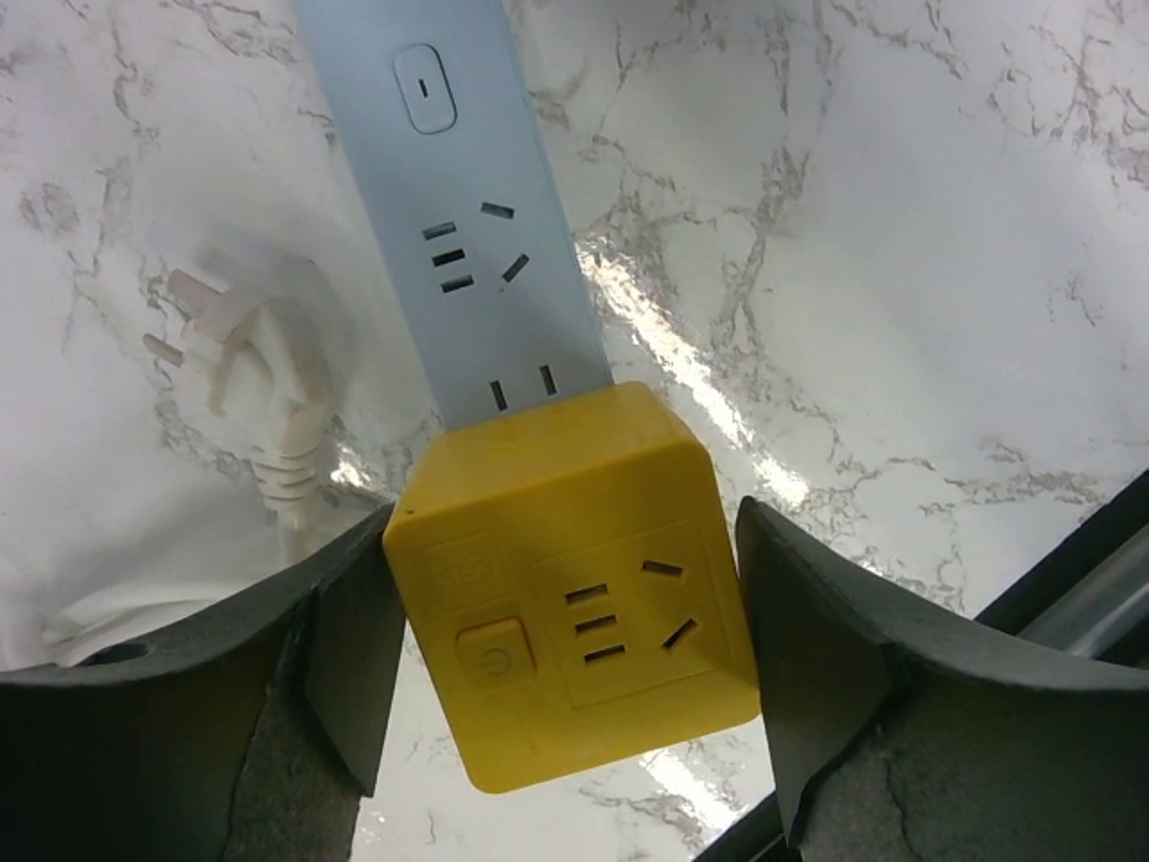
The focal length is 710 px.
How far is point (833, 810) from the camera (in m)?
0.10
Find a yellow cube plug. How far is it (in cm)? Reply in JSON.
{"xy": [575, 602], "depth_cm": 12.4}
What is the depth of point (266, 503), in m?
0.20
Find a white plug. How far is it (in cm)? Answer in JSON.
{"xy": [234, 360], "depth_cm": 16.1}
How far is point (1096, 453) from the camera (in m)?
0.23
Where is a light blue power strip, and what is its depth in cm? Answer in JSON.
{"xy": [476, 216], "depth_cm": 16.4}
